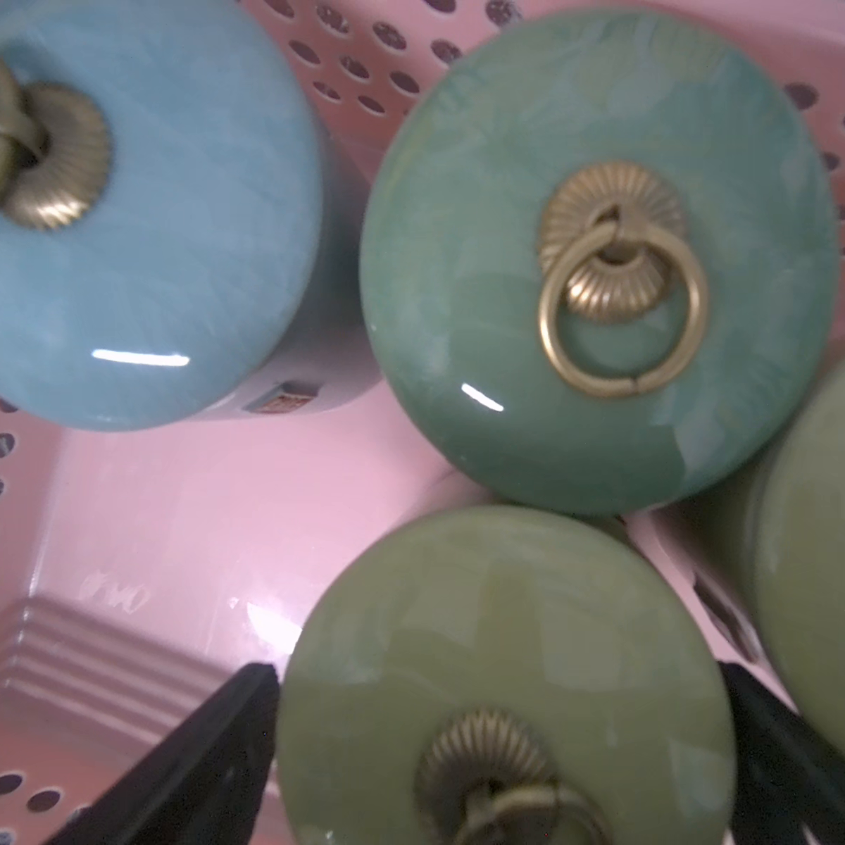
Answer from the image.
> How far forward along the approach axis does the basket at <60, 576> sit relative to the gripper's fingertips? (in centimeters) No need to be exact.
7
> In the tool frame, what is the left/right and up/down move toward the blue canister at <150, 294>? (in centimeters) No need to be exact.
left 6, up 7
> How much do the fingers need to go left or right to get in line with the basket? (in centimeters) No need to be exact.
left 16
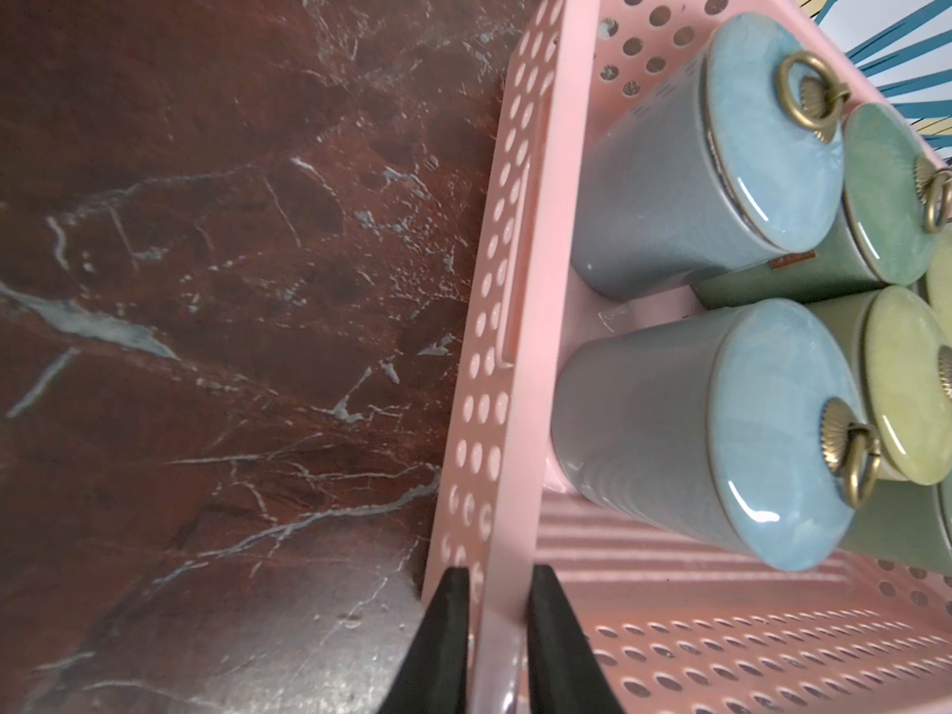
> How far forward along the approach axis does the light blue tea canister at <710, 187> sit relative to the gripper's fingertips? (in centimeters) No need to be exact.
7
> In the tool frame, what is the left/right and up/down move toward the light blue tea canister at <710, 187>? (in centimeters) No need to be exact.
right 7, up 8
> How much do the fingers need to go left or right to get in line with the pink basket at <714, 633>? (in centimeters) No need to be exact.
right 9
